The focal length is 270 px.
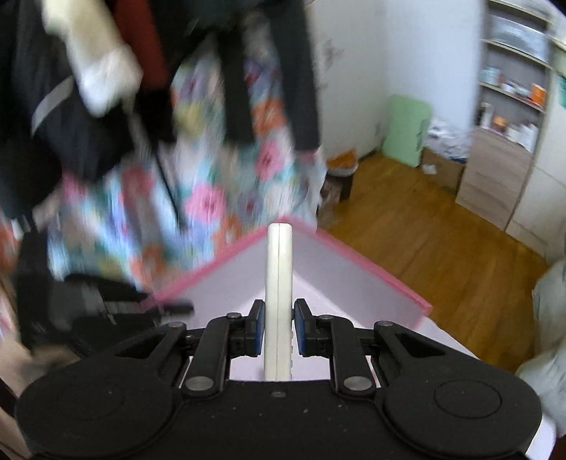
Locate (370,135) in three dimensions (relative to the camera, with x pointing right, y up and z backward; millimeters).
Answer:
(772, 839, -2183)

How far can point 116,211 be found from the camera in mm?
730

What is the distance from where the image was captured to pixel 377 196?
181.3cm

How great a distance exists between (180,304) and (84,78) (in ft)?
1.40

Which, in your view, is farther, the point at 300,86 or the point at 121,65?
the point at 300,86

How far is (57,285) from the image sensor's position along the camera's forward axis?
18.0 cm

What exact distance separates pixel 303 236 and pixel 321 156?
968 mm

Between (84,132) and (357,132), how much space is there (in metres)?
2.01

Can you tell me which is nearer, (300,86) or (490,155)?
(300,86)

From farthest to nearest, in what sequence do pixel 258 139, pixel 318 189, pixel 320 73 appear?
pixel 320 73 > pixel 318 189 > pixel 258 139

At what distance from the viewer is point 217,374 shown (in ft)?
0.19

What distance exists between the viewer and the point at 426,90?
171.7 centimetres

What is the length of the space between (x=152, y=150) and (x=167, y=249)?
15.63 inches

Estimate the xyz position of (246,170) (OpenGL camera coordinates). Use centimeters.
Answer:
(-14.4, 23.8, -104.1)

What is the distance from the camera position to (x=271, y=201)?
1171mm

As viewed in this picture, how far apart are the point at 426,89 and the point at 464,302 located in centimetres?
162.5

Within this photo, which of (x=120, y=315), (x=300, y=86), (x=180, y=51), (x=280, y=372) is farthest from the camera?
(x=300, y=86)

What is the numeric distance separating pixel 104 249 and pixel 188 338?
917mm

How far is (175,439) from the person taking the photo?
0.04 metres

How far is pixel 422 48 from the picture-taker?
1517mm

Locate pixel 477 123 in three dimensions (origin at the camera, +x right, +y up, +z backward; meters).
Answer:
(1.301, 0.736, -1.352)

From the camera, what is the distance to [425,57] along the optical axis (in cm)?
155.1

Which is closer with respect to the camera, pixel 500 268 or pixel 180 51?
pixel 180 51
